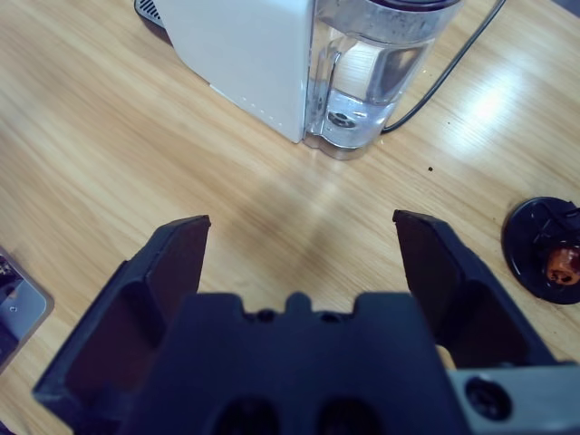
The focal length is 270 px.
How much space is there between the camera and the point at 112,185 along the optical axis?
277 millimetres

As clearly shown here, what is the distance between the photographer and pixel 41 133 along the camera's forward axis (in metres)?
0.289

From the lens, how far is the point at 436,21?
0.140 m

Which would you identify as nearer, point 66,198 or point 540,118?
point 66,198

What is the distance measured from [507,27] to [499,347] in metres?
0.466

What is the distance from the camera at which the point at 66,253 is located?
0.259m

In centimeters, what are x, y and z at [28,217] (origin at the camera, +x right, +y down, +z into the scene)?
(-27.3, -1.4, 26.7)

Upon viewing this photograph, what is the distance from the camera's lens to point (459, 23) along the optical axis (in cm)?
34.1

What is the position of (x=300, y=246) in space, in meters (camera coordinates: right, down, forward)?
(0.003, 0.016, 0.268)

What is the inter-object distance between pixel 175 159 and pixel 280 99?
0.427ft

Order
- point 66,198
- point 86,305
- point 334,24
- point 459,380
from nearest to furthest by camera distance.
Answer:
point 459,380
point 334,24
point 86,305
point 66,198

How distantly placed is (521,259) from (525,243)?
1.7 centimetres

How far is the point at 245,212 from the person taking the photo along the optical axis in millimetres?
275

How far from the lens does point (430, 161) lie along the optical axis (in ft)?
0.965

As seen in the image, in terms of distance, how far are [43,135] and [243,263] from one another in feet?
0.871

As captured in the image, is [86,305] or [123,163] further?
[123,163]

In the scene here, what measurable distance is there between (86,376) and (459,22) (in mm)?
488

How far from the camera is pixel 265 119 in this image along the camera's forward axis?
0.952 ft

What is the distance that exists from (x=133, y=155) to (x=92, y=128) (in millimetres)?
60

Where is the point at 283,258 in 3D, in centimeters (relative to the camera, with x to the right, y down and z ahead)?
(-1.4, 2.8, 26.5)

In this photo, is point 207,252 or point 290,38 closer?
point 290,38

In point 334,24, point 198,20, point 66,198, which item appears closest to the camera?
point 334,24

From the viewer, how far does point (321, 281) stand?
26.1 cm
